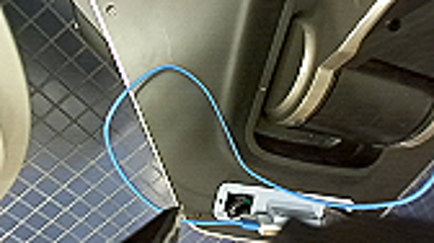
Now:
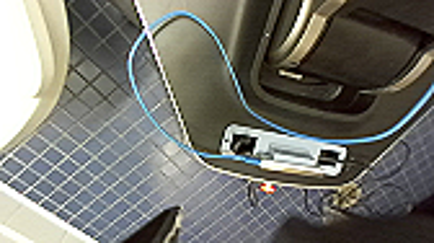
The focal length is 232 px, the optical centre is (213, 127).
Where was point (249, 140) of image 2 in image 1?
[246, 201]
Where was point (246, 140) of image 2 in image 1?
[243, 201]
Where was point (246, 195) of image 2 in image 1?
hidden
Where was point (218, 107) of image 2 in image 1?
[209, 164]
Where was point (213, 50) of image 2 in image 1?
[203, 104]
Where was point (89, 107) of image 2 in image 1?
[73, 145]
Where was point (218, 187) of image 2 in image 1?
hidden
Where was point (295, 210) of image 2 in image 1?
out of view
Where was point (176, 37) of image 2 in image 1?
[161, 91]
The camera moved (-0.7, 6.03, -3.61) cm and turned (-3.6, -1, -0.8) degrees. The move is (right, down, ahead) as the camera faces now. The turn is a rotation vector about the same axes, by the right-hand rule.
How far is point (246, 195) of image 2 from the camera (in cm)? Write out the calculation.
Same point in image 1: hidden, so can't triangulate
Depth by eye ≈ 86.2 cm
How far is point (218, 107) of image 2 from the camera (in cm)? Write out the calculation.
Same point in image 1: (209, 164)
Lens distortion: small
With the camera's turn undone = (209, 164) rotated by (3.6, 1, 0.8) degrees = (213, 149)
Shift in y = 149 - 107 = 42 px
Pixels from centre = 149 - 127 = 22 px
Depth = (focal length * move down - pixels from centre * move ahead) / shift = (232 * 6.03 - 22 * (-3.61)) / 42 = (1398.96 - (-79.42)) / 42 = 1478.38 / 42 = 35.2 cm
